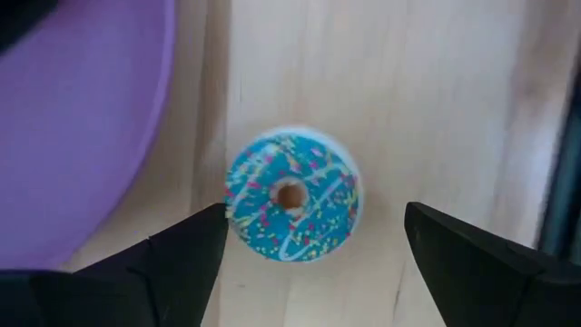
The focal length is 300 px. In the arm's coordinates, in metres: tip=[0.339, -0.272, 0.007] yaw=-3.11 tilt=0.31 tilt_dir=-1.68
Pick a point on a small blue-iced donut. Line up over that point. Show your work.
Small blue-iced donut: pixel (290, 194)
Spot straight below the gripper: (319, 218)
Error right in the image ~ -0.011 m
Error up in the image ~ 0.010 m
Image right, in the arm's axes = (cos(yaw), sin(yaw)) = (cos(-3.11), sin(-3.11)) = (-1.000, -0.032)
Image up, in the arm's axes = (-sin(yaw), cos(yaw)) = (0.032, -1.000)
Move = error right * image right + error up * image up = -0.011 * (-1.000, -0.032) + 0.010 * (0.032, -1.000) = (0.011, -0.010) m
Target = tip + move = (0.339, -0.272) + (0.011, -0.010) = (0.350, -0.282) m
Length of the move = sqrt(0.011**2 + (-0.010)**2) = 0.015 m
Lined up to begin with (within 0.02 m)? 0.015 < 0.02, so yes
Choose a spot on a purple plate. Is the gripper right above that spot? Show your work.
Purple plate: pixel (83, 119)
Spot straight below the gripper: (319, 218)
Error right in the image ~ -0.085 m
Error up in the image ~ 0.037 m
Image right, in the arm's axes = (cos(yaw), sin(yaw)) = (cos(-3.11), sin(-3.11)) = (-1.000, -0.032)
Image up, in the arm's axes = (-sin(yaw), cos(yaw)) = (0.032, -1.000)
Move = error right * image right + error up * image up = -0.085 * (-1.000, -0.032) + 0.037 * (0.032, -1.000) = (0.086, -0.034) m
Target = tip + move = (0.339, -0.272) + (0.086, -0.034) = (0.425, -0.306) m
Length of the move = sqrt(0.086**2 + (-0.034)**2) = 0.092 m
Lined up (within 0.02 m)? 0.092 >= 0.02, so no
